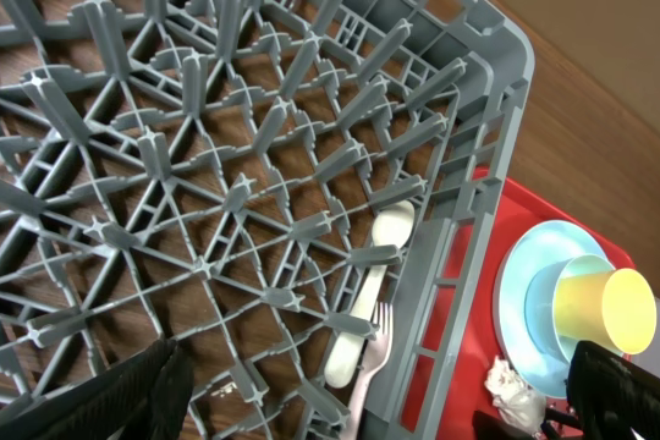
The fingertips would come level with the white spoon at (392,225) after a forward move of twenty-three centimetres.
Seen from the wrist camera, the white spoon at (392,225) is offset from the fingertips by one centimetre right.
